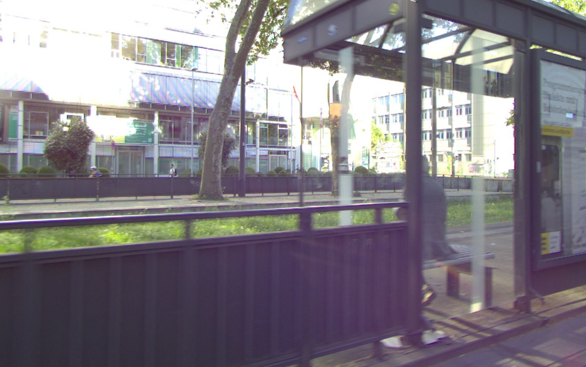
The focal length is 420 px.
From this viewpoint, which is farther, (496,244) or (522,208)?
(496,244)

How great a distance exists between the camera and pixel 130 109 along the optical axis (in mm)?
38339

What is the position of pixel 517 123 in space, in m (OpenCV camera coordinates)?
(1.97, -0.51, 3.81)

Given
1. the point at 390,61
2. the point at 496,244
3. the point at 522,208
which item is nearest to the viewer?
the point at 522,208

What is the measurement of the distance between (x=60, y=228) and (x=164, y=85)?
3160cm

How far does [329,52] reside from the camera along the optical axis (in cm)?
471

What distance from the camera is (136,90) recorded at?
3687 centimetres

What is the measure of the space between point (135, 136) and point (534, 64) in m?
38.0

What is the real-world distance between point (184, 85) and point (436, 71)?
3657cm

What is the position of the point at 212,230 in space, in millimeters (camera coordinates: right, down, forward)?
(-1676, 940, 8719)

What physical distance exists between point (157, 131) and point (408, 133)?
3981 cm

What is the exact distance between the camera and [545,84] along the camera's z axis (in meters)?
3.88

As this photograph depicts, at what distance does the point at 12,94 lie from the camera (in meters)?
31.7

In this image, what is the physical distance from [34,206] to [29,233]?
114 inches

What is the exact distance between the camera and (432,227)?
348cm

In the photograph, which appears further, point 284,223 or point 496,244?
point 284,223

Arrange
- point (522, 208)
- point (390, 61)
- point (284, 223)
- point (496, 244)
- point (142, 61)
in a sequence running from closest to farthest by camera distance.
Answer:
point (522, 208), point (390, 61), point (496, 244), point (284, 223), point (142, 61)

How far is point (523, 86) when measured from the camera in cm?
377

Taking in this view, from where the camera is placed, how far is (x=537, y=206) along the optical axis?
3873mm

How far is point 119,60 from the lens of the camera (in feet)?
118

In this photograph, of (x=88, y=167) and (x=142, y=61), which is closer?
(x=88, y=167)

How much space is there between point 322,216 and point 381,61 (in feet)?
20.9

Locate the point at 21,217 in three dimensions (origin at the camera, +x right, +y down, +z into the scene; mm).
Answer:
(-6554, 792, 9854)
